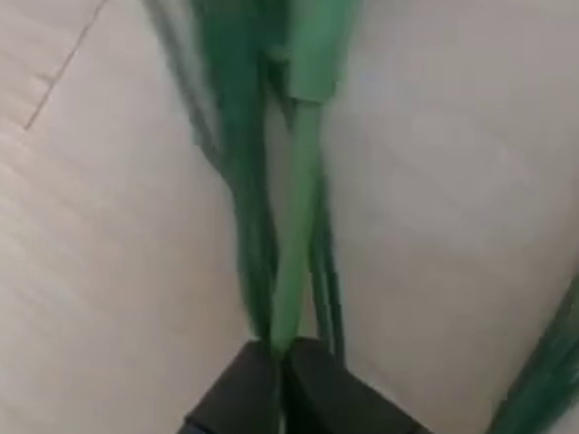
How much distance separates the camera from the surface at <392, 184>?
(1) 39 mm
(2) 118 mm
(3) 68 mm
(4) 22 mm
2
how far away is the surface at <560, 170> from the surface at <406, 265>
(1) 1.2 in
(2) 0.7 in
1
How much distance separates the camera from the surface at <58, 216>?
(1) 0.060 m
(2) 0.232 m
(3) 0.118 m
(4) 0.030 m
3
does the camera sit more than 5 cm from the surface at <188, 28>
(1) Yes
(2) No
1
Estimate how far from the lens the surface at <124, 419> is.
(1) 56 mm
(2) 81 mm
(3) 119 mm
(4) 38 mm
3
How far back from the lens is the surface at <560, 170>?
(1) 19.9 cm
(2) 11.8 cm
2
